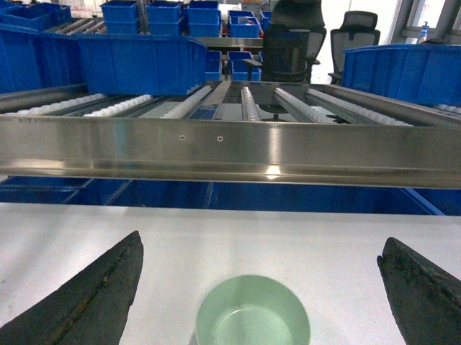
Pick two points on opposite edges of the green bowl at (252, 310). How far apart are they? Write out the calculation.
Real span ≈ 11.6 cm
Edges: (199, 310), (304, 310)
Span in the image = 304 - 199 = 105 px
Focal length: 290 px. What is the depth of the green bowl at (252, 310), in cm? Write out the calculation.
Depth = focal length × real span / span in the image = 290 × 11.6 / 105 = 32.0 cm
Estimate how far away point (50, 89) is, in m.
0.793
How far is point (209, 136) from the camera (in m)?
0.433
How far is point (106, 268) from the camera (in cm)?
7.8
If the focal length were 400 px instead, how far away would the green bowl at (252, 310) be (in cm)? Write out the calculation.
Depth = focal length × real span / span in the image = 400 × 11.6 / 105 = 44.2 cm
